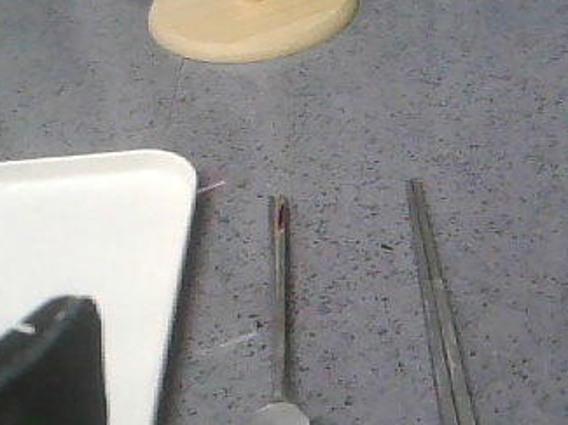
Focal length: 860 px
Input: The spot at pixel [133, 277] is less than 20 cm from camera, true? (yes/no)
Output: no
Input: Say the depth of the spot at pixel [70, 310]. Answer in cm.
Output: Maybe 11.1 cm.
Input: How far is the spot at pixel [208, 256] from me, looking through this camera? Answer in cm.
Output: Maybe 42.6 cm.
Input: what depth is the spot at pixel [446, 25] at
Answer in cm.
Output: The depth is 56.9 cm.
